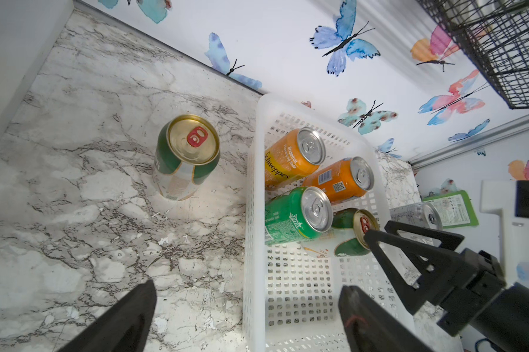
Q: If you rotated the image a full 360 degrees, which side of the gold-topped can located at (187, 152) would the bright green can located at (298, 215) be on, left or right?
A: Right
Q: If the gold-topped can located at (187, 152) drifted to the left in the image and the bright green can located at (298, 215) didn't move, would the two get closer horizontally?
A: No
